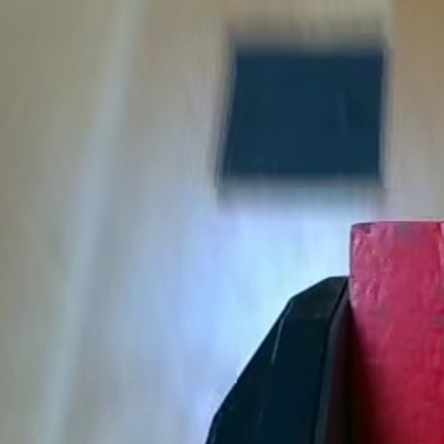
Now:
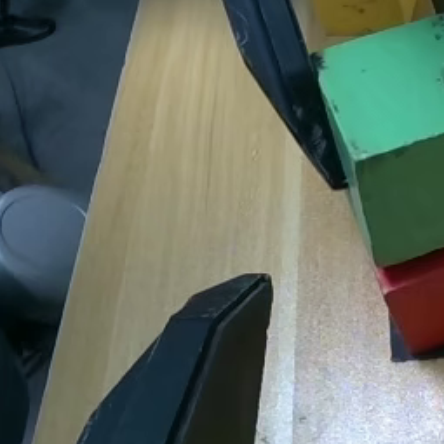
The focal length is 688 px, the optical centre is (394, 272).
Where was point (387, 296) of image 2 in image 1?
moved
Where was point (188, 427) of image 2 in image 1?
on the gripper
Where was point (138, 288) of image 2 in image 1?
out of view
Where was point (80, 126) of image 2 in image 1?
out of view
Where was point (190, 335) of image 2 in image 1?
on the gripper
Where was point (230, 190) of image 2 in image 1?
out of view
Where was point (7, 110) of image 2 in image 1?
out of view
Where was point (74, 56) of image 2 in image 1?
out of view
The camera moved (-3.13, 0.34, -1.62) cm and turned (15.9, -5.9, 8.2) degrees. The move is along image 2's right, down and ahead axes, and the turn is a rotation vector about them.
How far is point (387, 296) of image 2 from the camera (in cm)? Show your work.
Same point in image 1: it moved, so can't triangulate
Estimated depth ~ 18.4 cm
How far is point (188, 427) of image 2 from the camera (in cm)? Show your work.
Same point in image 1: it moves with the camera, so can't triangulate
Estimated depth ~ 8.5 cm
